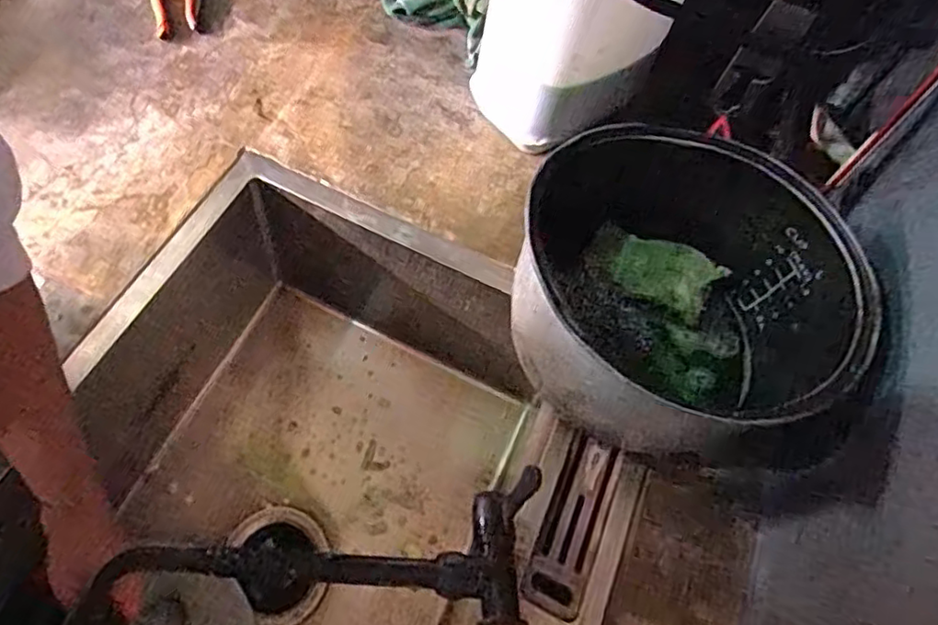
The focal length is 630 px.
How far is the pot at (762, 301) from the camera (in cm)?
48.1
